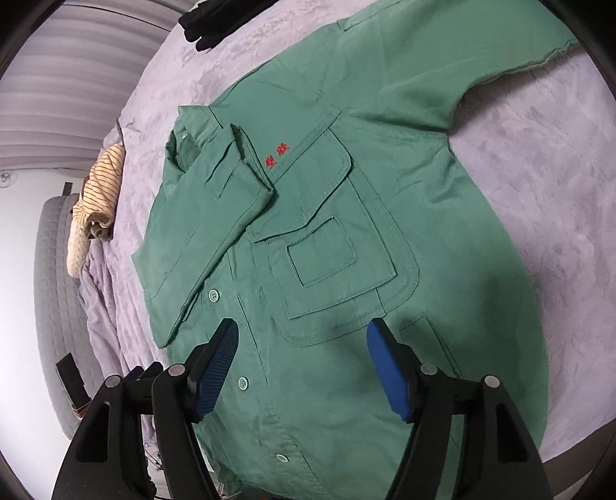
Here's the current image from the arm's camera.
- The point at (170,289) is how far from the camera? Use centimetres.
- Approximately 35.1 centimetres
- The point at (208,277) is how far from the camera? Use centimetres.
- Approximately 28.2 centimetres
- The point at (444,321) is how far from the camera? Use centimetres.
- Approximately 12.7 centimetres
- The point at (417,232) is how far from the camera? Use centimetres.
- Approximately 14.3 centimetres
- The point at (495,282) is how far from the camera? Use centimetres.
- Approximately 10.8 centimetres
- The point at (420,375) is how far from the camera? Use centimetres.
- Approximately 6.8 centimetres
